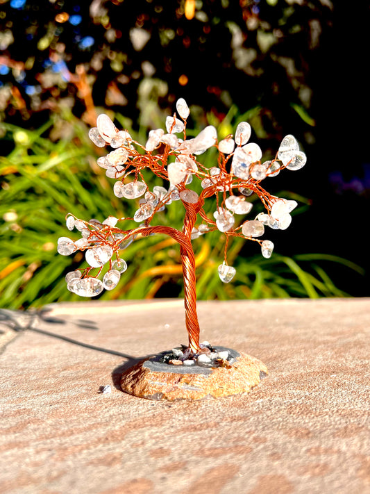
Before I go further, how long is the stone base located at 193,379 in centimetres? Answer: 5.8
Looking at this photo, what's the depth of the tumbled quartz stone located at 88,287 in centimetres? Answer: 29.1
